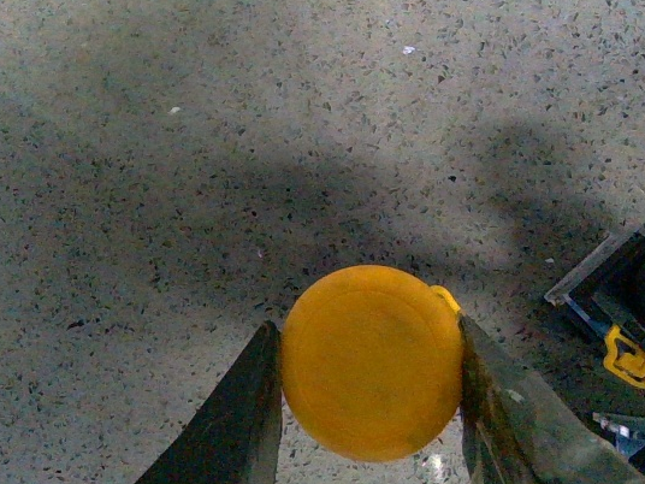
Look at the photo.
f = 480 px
sensor-to-yellow button located at x=372, y=361 distance: 0.088 m.
camera-to-spot at pixel x=224, y=206 distance: 0.181 m.
more remote of the spot at pixel x=400, y=314 and the spot at pixel x=258, y=228: The spot at pixel x=258, y=228.
depth at the spot at pixel x=125, y=173: 0.191 m.
distance camera to the spot at pixel x=524, y=243: 0.162 m.
measured depth of the spot at pixel x=196, y=394: 0.170 m.
the spot at pixel x=412, y=199 depth value: 0.171 m.
